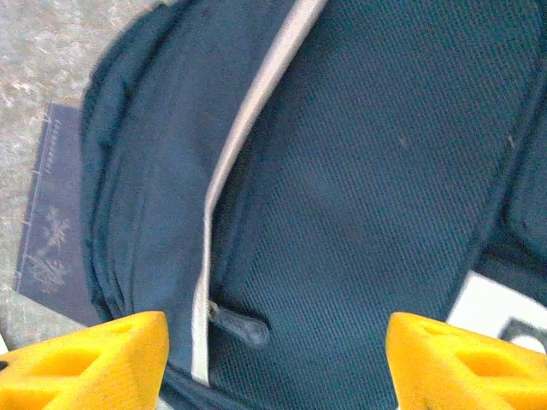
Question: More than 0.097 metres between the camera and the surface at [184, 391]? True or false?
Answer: True

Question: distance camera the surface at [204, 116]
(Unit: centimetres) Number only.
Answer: 18

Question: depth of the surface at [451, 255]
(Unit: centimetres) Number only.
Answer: 15

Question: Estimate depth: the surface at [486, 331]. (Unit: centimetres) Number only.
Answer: 15

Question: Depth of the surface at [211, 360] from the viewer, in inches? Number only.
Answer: 7

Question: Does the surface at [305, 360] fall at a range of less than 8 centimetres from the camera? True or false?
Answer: False

